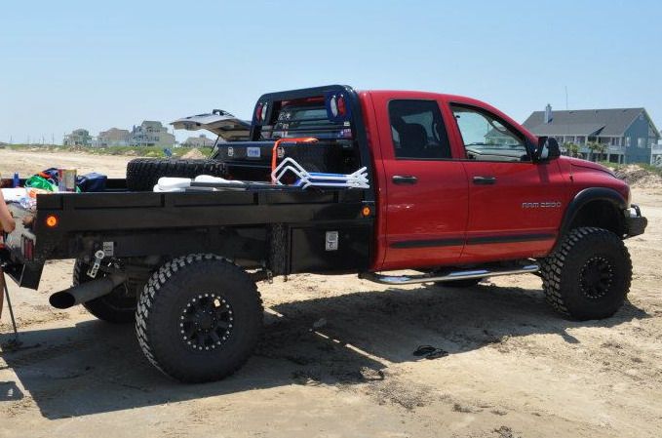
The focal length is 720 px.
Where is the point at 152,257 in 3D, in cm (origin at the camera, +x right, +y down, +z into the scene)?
(-126, 27, 511)

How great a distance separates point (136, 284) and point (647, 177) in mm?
29972

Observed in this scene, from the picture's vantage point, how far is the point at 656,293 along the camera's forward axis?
8.50 m

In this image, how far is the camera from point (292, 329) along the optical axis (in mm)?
6477

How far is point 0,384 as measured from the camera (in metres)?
4.86

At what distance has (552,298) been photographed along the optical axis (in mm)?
7074

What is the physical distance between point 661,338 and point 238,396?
4.05 m

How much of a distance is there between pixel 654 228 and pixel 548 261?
9.17 m

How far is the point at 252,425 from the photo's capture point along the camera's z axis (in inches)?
167

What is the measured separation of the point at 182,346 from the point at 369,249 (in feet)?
5.73

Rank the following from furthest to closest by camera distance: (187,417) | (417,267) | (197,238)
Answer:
1. (417,267)
2. (197,238)
3. (187,417)

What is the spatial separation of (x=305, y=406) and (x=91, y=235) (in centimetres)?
178

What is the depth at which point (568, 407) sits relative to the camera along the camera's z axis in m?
4.78

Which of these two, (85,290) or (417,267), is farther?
(417,267)

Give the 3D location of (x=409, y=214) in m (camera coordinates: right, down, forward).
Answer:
(0.64, -0.04, 5.87)

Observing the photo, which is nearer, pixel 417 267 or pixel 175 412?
pixel 175 412

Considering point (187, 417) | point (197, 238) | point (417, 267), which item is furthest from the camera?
point (417, 267)

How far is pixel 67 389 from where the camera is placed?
477 cm

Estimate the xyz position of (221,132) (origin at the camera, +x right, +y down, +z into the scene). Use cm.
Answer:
(-114, -90, 755)

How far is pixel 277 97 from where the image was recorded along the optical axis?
7.10 meters

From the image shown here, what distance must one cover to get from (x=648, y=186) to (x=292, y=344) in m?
27.8

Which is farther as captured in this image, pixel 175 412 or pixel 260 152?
pixel 260 152

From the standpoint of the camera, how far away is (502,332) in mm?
6609
